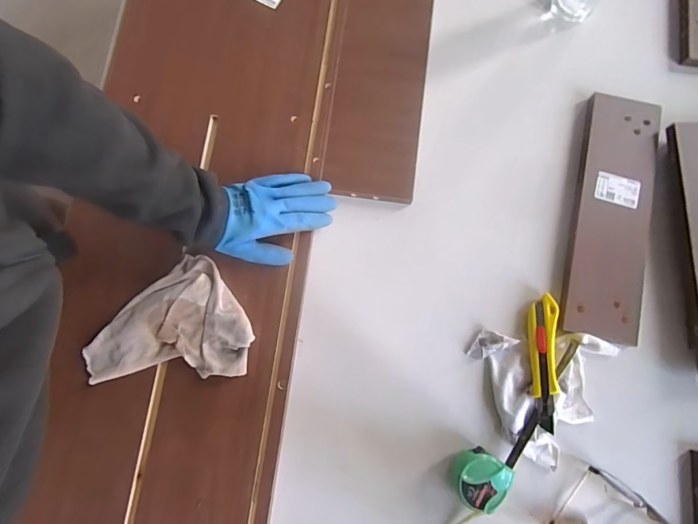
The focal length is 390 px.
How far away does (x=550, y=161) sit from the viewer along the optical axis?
596 mm

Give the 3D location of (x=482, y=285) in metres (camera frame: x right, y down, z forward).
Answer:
(0.186, 0.032, 0.549)

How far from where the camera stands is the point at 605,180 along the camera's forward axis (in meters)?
0.561

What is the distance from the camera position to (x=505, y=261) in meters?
0.557

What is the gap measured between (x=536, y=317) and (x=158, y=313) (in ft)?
1.631

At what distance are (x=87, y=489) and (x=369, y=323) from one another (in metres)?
0.416

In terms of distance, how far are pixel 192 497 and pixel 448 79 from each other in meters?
0.704

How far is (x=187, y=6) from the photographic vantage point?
0.622 metres

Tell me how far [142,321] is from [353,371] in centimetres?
28.1

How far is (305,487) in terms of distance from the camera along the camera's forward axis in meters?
0.481

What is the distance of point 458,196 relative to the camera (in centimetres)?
58.8

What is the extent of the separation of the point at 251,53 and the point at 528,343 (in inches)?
23.08

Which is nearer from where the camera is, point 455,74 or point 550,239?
point 550,239

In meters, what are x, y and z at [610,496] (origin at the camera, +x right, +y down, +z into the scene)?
(0.335, 0.301, 0.504)

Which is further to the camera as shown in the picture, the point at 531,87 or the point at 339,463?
the point at 531,87

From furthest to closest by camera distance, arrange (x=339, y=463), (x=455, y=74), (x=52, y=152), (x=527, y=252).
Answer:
(x=455, y=74)
(x=527, y=252)
(x=339, y=463)
(x=52, y=152)

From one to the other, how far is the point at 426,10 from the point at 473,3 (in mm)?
104

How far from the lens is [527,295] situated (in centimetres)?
54.2

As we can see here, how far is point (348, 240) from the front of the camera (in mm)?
559

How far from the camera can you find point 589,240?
0.558 meters

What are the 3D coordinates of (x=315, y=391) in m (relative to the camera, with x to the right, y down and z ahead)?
(-0.043, 0.169, 0.511)

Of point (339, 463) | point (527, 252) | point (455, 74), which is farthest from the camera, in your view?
point (455, 74)
